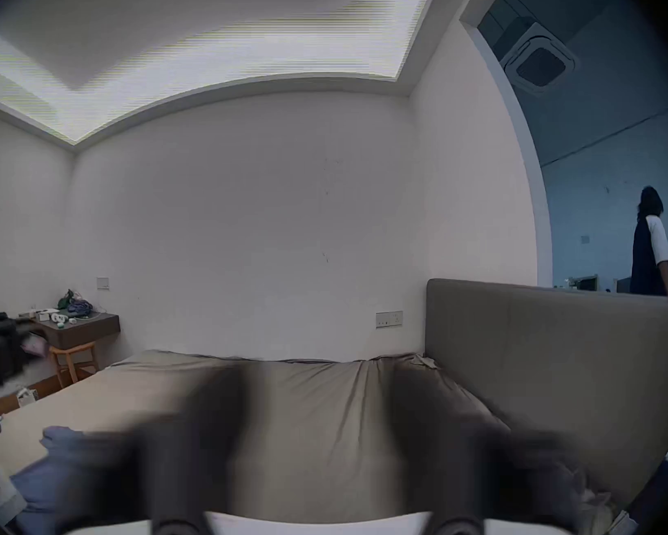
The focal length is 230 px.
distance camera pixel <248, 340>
Around 1.35 m.
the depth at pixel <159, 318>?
Around 1.30 m.
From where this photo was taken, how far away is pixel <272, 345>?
Around 1.36 m.
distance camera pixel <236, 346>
Around 1.35 m.
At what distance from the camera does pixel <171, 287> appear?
Around 1.30 m.
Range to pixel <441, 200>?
Around 1.26 m.
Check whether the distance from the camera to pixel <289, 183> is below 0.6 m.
No.
